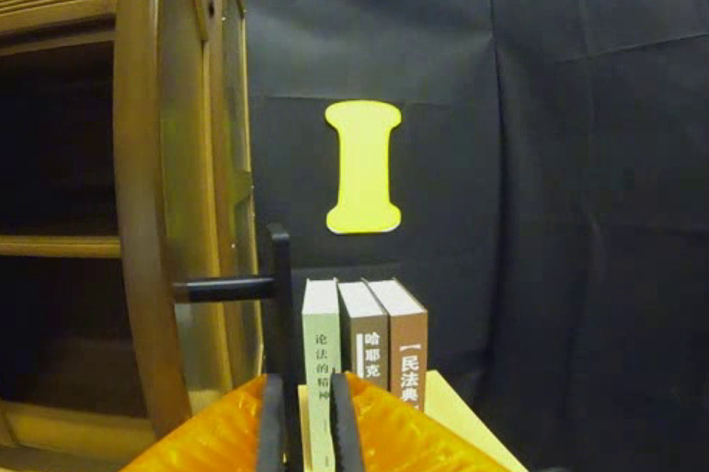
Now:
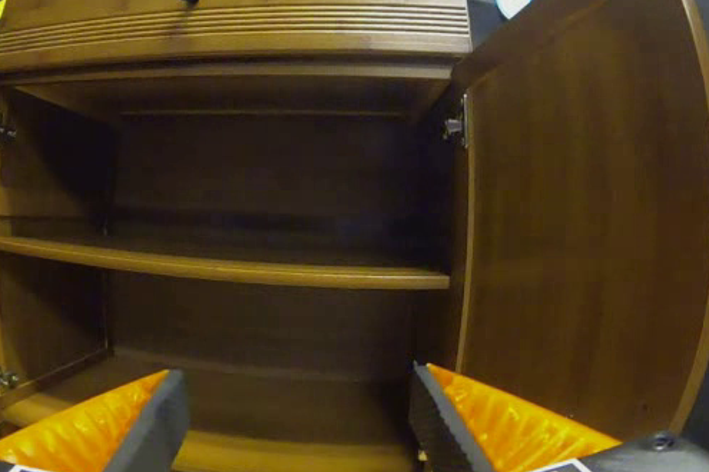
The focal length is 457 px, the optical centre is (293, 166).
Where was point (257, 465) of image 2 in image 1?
[92, 441]
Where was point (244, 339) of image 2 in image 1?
[100, 316]
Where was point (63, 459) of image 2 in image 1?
on the gripper
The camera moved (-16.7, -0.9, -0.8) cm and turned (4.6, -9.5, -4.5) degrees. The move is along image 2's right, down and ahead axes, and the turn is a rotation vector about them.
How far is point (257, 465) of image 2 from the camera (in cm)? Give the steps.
Same point in image 1: (92, 441)
Lens distortion: too large to triangulate
Depth ≈ 45.3 cm
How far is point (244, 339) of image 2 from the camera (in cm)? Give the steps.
Same point in image 1: (100, 316)
Lens distortion: too large to triangulate
Depth ≈ 79.2 cm
